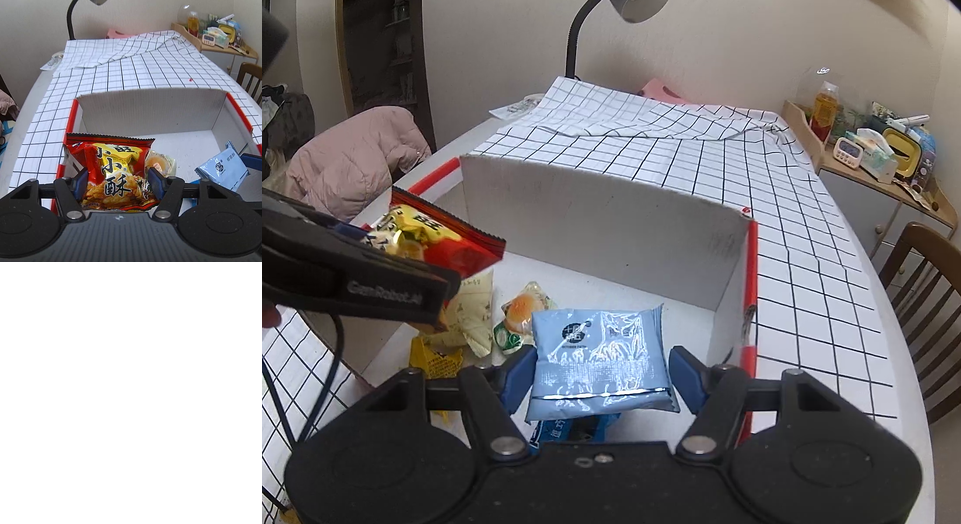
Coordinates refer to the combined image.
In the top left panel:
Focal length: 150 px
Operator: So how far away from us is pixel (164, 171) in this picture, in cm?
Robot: 22.1cm
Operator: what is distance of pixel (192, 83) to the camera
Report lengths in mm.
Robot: 440mm
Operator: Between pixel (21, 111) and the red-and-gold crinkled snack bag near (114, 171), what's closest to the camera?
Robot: The red-and-gold crinkled snack bag near (114, 171)
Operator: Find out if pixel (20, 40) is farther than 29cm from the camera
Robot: Yes
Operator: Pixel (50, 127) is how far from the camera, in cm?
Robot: 33.1cm
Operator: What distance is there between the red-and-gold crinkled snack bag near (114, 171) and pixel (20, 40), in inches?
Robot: 40.9in
